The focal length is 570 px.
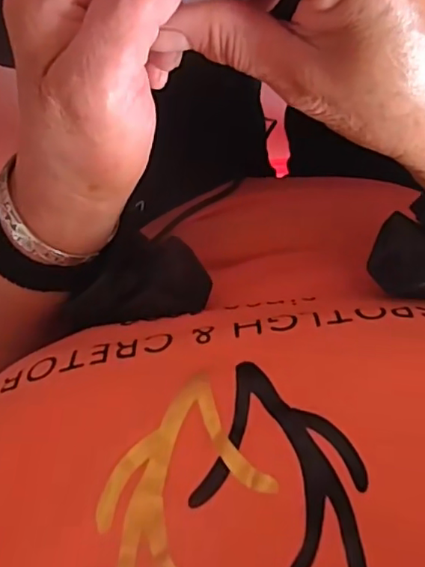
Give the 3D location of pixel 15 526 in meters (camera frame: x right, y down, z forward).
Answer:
(-0.059, 0.070, 0.192)

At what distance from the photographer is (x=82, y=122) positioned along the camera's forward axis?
176mm

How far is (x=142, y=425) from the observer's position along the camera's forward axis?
20.5 cm

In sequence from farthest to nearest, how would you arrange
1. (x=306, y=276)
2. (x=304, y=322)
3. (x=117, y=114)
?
(x=306, y=276) > (x=304, y=322) > (x=117, y=114)

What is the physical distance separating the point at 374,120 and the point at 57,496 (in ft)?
0.510

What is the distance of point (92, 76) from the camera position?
16.7 centimetres

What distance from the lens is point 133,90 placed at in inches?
6.94

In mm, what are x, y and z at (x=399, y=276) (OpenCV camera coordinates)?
(77, -4, 237)

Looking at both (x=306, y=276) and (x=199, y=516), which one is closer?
(x=199, y=516)

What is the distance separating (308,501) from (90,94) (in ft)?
0.454

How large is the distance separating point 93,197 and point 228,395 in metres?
0.085

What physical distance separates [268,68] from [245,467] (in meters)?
0.127

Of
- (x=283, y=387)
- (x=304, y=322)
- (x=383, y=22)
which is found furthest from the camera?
(x=304, y=322)

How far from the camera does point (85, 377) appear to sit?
0.737 ft

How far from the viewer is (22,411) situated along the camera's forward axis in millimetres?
222

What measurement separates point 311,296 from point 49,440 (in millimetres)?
115

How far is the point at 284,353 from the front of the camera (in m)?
0.214

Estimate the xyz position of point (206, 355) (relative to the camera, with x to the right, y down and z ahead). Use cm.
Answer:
(-0.2, 2.5, 22.0)

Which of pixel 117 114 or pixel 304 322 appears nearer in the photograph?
pixel 117 114

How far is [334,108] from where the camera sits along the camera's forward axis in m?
0.183

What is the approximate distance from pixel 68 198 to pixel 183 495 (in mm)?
107

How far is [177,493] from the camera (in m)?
0.190
